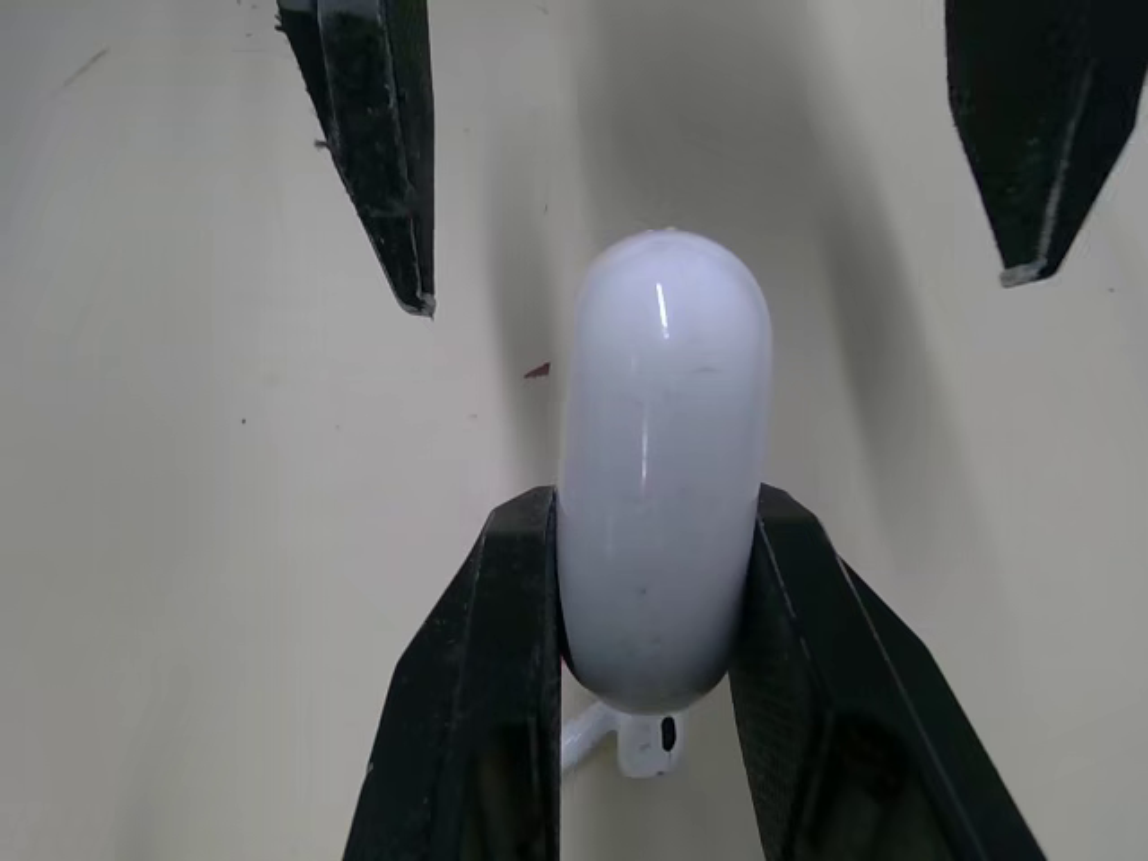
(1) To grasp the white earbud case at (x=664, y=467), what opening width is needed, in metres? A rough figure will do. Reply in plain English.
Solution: Side to side, the width of the white earbud case at (x=664, y=467) is about 0.02 m.
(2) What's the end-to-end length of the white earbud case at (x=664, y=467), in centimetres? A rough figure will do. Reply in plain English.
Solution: The object referred to as the white earbud case at (x=664, y=467) is roughly 5 cm long.
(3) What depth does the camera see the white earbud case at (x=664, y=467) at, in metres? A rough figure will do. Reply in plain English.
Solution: The estimated depth of the white earbud case at (x=664, y=467) from the camera is 0.07 m.
